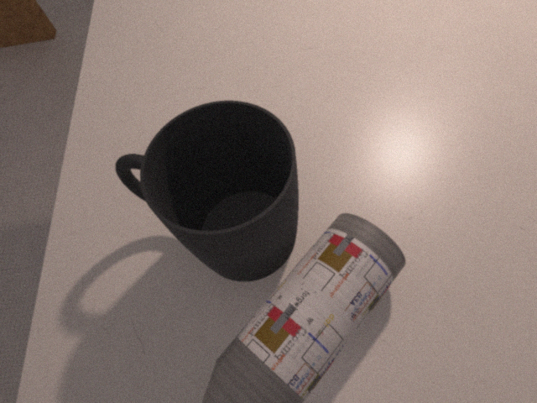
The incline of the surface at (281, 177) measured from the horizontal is 86 degrees.
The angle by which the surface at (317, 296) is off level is 1 degree.
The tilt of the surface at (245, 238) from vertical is 1 degree.
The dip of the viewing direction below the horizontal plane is 61 degrees.
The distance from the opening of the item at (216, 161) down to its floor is 0.104 metres.
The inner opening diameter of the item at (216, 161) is 0.087 metres.
